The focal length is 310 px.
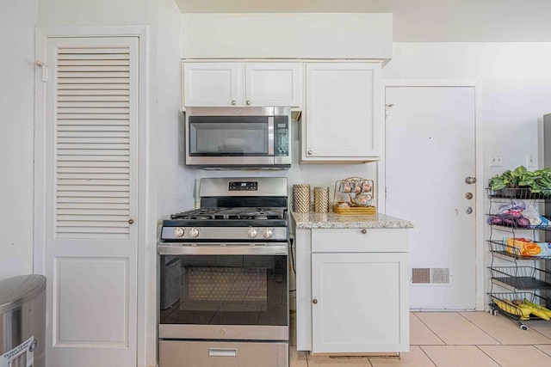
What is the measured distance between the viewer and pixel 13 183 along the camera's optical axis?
1.55 m

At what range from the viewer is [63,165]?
1.68 meters

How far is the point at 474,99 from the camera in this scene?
2537 mm

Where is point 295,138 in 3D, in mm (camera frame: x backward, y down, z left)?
(-2426, -352, -159)

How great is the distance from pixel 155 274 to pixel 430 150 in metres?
2.26

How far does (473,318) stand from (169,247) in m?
2.35

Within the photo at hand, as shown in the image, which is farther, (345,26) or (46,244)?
(345,26)

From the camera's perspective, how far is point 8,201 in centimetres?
152

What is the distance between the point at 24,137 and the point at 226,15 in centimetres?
141

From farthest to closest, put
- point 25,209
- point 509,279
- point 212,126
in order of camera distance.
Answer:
point 509,279 → point 212,126 → point 25,209

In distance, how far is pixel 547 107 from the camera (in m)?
2.54

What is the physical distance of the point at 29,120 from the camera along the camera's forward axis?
164cm

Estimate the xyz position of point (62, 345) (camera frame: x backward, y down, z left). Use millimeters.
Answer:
(-1658, 875, 1146)

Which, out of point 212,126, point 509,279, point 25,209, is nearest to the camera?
point 25,209

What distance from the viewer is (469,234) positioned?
2543 mm

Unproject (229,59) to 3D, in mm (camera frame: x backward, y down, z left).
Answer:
(-2094, -842, 313)

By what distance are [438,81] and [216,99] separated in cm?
181

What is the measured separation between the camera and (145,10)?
1.68 metres

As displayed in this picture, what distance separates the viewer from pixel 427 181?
255 centimetres

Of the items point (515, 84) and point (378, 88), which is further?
point (515, 84)

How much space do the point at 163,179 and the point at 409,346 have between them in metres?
1.78

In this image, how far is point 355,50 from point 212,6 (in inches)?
39.0

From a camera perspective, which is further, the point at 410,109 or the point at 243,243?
the point at 410,109
